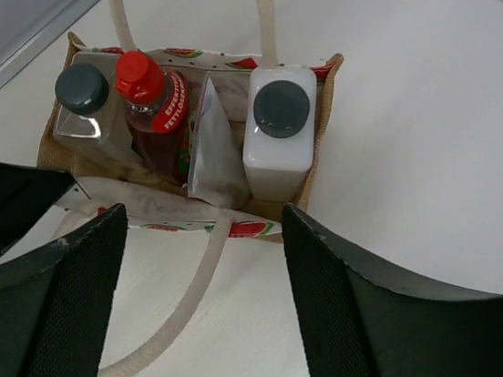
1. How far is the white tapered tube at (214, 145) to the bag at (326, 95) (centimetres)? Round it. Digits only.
9
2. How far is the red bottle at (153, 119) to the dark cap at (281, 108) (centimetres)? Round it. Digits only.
9
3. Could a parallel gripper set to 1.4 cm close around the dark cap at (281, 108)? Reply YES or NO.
NO.
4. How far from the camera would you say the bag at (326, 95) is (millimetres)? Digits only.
246
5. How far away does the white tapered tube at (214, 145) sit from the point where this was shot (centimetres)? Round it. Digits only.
23
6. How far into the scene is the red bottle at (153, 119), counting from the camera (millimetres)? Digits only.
247
